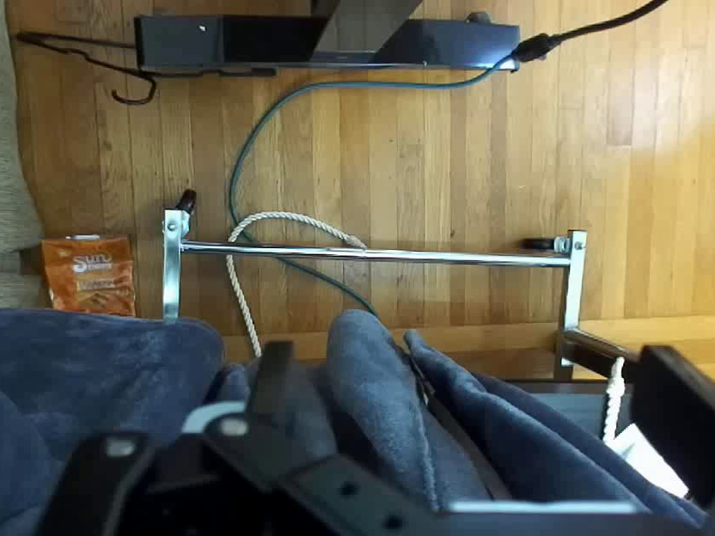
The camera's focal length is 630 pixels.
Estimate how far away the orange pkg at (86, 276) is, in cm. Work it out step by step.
Actual size ~ 13.9 cm
Edges: (46, 278), (132, 275)
Size in pixels = sqrt((132 - 46)**2 + (278 - 275)**2) = 86 px
Depth = focal length * actual size / size in pixels = 630 * 13.9 / 86 = 101.8 cm
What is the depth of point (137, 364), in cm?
43.3
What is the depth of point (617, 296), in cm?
128.3
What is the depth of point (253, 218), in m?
1.116
